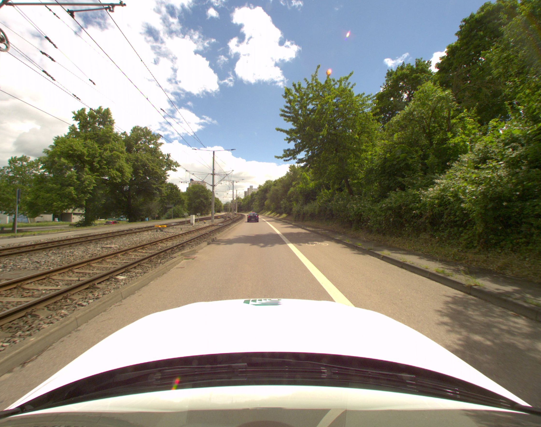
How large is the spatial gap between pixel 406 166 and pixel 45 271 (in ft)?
44.9

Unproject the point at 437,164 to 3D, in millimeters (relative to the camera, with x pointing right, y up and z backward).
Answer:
(7588, 2211, -10990)

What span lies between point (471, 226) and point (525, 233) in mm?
958

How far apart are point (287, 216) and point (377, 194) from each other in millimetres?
34077

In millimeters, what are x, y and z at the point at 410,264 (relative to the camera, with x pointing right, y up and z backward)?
(3564, -1277, -6195)

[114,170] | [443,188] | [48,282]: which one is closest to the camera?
[48,282]

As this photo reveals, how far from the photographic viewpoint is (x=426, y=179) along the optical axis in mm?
10159

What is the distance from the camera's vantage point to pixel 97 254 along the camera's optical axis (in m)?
8.09

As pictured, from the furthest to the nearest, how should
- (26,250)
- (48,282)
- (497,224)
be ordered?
(26,250) → (497,224) → (48,282)

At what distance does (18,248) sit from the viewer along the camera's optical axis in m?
8.94

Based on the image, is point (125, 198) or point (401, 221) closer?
point (401, 221)

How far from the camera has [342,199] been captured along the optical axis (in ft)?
59.9

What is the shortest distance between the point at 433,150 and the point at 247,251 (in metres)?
10.2

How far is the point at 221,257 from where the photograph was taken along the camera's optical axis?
8.01 meters

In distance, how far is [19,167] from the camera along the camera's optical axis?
35609 millimetres

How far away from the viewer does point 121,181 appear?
26.2m

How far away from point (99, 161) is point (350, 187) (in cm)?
2419

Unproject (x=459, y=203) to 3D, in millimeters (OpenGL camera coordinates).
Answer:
(5309, 289, -6860)

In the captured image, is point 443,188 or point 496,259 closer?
point 496,259

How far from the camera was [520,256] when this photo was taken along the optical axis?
218 inches

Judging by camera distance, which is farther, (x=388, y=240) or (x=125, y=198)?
(x=125, y=198)

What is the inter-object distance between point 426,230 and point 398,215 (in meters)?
1.62

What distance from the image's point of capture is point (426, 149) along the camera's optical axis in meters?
11.6
